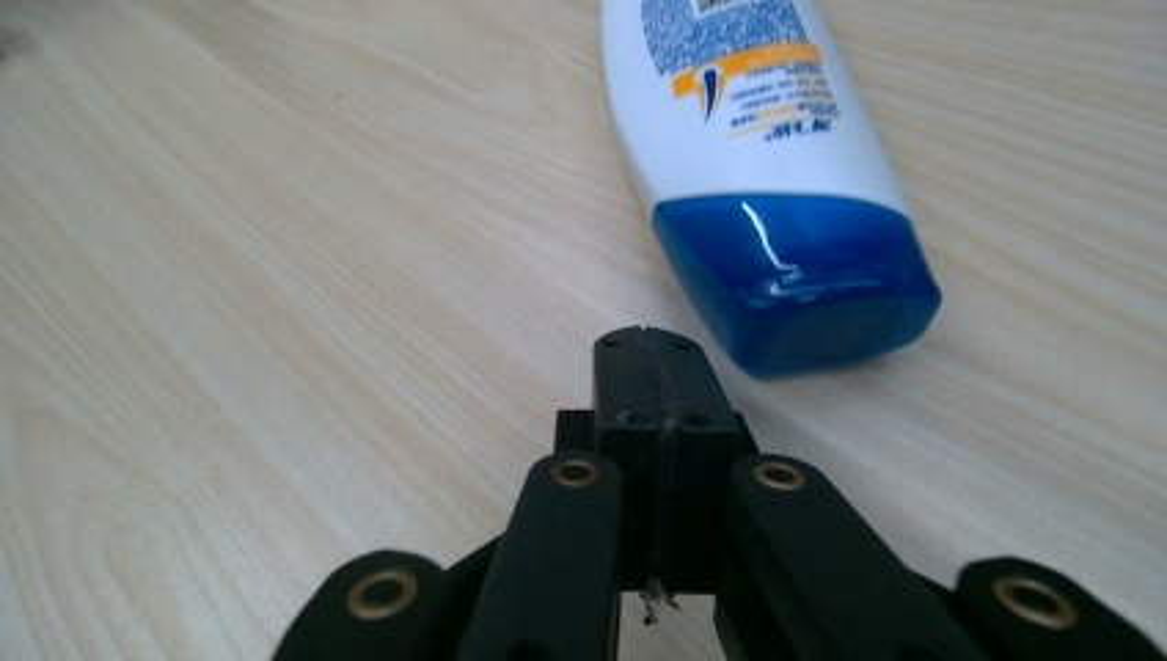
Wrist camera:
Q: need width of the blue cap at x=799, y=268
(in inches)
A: Roughly 1.8 inches.
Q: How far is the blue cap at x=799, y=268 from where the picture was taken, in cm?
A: About 11.7 centimetres from the camera.
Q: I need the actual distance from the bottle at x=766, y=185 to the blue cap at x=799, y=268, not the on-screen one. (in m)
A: Roughly 0.021 metres in a straight line.
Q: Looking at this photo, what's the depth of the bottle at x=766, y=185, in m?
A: 0.126 metres.
